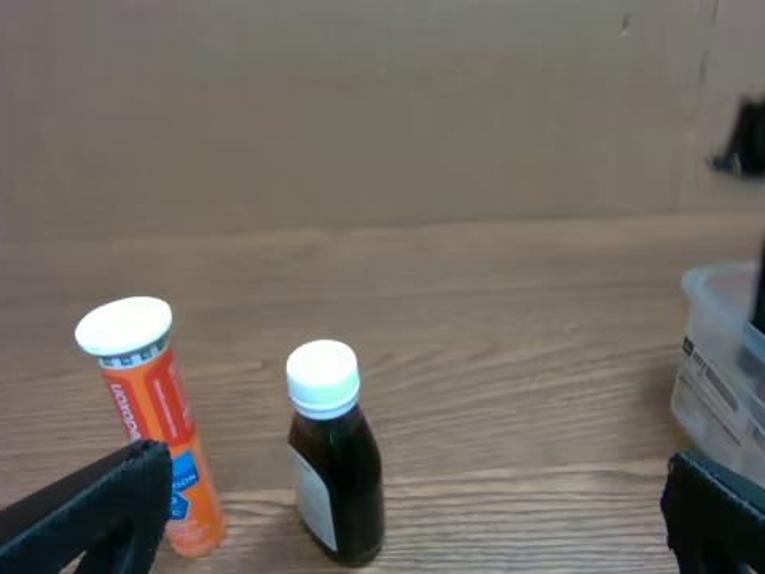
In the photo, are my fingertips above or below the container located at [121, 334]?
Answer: The fingertips appear below the container located at [121, 334] in the photo.
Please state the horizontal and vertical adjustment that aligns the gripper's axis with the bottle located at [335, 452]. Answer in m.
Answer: The sideways and vertical offset from the gripper's axis to the bottle located at [335, 452] is 0.034 metres to the left and 0.087 metres down.
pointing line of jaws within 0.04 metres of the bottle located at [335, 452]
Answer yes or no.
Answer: no
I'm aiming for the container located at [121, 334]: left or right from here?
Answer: Left, as far as I can tell.
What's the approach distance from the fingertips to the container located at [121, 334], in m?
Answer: 0.096 metres.
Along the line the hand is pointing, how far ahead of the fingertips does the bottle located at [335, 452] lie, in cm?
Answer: Close to 9.6 centimetres.
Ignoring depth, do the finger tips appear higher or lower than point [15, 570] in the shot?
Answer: In the shot, the finger tips appear higher than point [15, 570].
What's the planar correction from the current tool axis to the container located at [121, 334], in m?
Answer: Move 0.111 metres to the left and 0.029 metres down.
